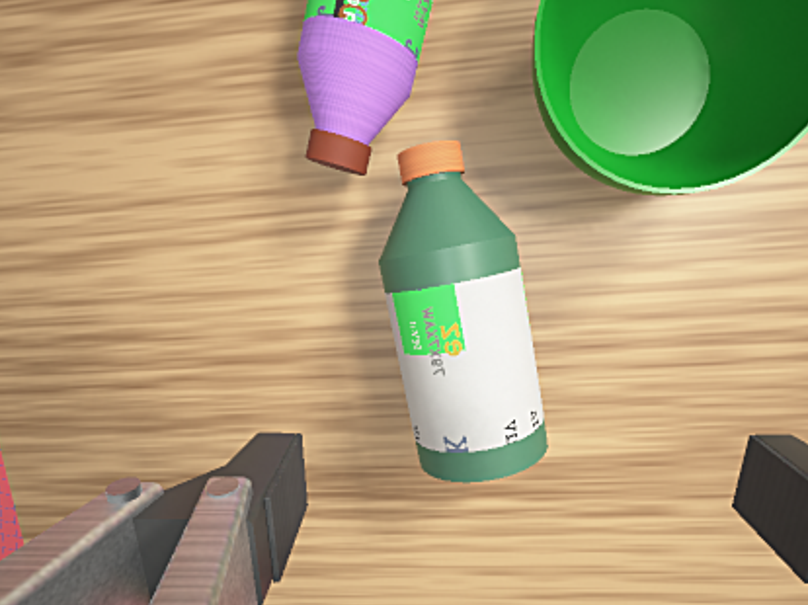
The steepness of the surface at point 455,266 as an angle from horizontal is 7°.
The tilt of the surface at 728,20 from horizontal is 52°.
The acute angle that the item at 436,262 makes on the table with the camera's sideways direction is 79°.
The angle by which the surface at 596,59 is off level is 0°.
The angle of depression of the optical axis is 80°.
